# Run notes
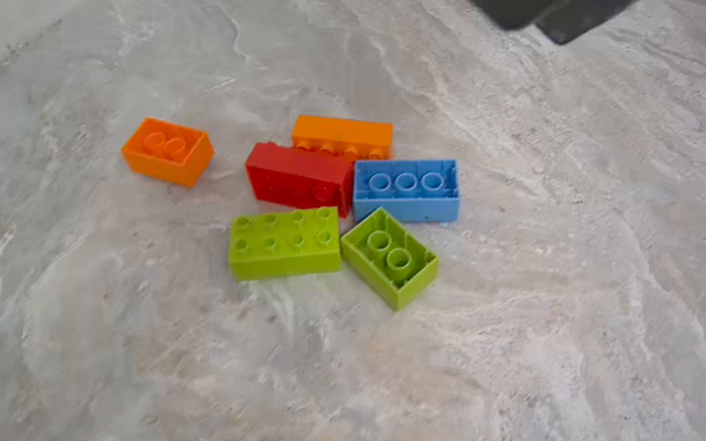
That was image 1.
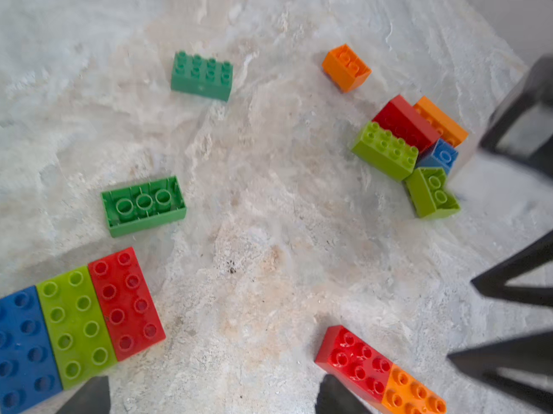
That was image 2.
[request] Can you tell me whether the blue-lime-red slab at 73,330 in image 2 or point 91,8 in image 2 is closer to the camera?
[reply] The blue-lime-red slab at 73,330 in image 2
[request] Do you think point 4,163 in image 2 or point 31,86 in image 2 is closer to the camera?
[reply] Point 4,163 in image 2
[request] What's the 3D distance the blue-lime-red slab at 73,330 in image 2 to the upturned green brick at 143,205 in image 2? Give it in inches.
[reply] About 4.1in
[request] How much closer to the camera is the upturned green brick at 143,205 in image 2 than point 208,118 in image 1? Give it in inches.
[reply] 6.2in
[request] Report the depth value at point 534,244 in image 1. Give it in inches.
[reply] About 11.4in
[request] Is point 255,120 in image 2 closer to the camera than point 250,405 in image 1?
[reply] No
